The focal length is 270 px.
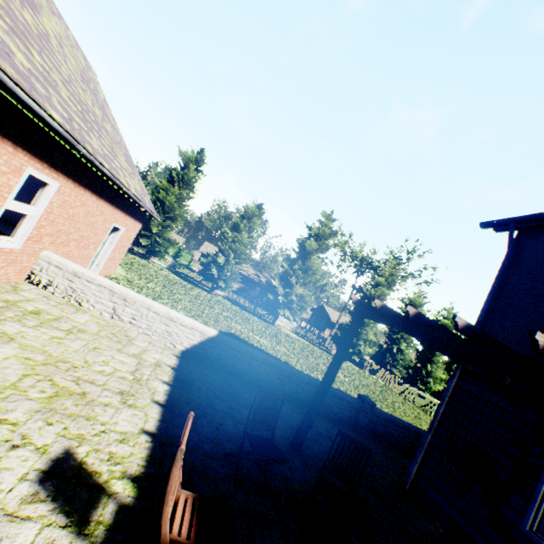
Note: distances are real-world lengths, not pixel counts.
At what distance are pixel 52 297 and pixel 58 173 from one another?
9.24 ft

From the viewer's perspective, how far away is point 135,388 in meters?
4.52

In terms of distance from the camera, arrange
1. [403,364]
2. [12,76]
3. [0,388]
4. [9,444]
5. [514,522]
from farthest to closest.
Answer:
[403,364] → [514,522] → [12,76] → [0,388] → [9,444]

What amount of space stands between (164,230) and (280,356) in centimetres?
1749

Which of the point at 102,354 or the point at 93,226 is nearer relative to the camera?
the point at 102,354

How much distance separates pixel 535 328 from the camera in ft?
18.0

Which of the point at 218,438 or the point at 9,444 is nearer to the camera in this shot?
the point at 9,444

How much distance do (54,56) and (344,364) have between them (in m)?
27.5

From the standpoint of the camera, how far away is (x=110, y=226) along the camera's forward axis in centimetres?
939

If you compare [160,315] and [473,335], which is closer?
[473,335]

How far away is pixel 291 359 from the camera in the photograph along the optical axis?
1406 cm

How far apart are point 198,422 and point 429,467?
206 inches

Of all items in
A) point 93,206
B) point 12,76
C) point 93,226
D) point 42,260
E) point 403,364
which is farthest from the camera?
point 403,364

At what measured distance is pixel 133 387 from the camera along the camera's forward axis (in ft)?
14.8

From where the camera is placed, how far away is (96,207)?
25.7 feet

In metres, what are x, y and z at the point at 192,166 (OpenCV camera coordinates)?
(-7.53, -10.03, 25.78)

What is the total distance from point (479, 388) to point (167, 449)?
6.30m

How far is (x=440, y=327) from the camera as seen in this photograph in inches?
161

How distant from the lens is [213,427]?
459 cm

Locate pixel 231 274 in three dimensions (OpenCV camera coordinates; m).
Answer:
(-4.01, 0.21, 27.03)

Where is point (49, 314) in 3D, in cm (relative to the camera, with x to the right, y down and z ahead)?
(-448, 85, 548)

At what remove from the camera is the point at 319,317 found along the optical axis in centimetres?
6006

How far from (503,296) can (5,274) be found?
36.3 ft
